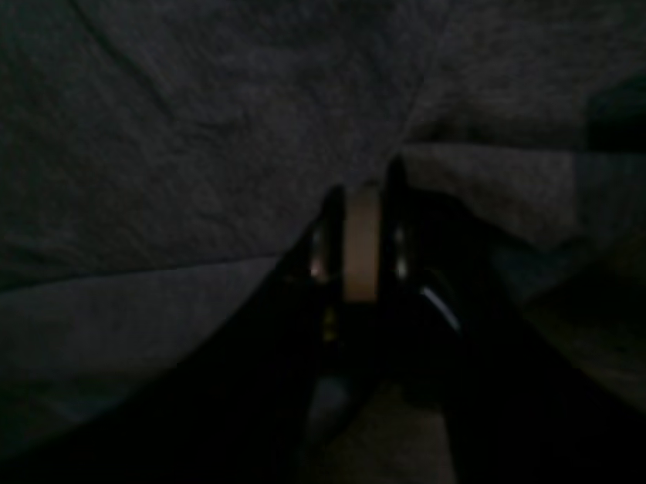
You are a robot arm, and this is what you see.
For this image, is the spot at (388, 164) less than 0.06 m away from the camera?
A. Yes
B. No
B
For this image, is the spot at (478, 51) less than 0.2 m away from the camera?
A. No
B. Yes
B
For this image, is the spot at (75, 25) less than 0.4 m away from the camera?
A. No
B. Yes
B
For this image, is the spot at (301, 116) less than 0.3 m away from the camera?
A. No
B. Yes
B
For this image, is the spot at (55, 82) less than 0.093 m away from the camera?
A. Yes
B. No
B
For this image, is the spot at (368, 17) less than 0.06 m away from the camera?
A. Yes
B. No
B
